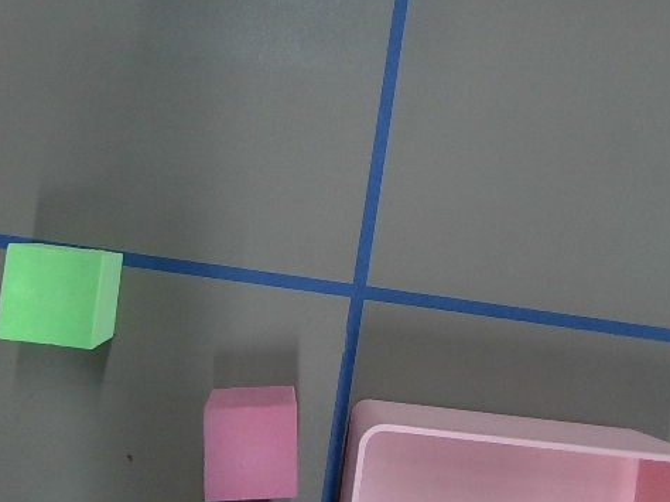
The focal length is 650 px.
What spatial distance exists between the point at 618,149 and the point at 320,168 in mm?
230

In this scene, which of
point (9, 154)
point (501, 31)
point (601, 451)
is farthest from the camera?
point (501, 31)

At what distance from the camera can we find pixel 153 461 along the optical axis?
474 mm

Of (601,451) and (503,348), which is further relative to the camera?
(503,348)

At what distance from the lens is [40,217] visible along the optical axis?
1.517 ft

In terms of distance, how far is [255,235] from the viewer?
0.48 m

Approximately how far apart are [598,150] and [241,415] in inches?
12.96

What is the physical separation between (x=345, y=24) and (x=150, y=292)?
0.24 m

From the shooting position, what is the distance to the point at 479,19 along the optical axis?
0.49 meters

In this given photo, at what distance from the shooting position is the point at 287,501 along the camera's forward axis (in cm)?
48.5

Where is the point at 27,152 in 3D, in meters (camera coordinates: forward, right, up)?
(0.461, -0.221, 0.071)

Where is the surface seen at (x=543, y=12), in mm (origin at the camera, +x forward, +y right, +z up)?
(496, 159, 182)

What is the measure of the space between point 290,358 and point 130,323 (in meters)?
0.12

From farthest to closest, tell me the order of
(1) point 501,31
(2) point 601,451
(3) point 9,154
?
(1) point 501,31
(3) point 9,154
(2) point 601,451

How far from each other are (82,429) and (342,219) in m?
0.24

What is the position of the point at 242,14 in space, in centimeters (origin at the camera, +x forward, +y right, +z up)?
(47.4, -6.8, 17.4)

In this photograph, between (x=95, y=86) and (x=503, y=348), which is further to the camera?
(x=503, y=348)

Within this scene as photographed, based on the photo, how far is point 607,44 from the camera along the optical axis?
0.50 metres

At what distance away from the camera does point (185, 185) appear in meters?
0.47

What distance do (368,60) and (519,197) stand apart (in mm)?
154

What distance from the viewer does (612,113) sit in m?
0.50

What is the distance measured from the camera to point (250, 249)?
1.568 feet
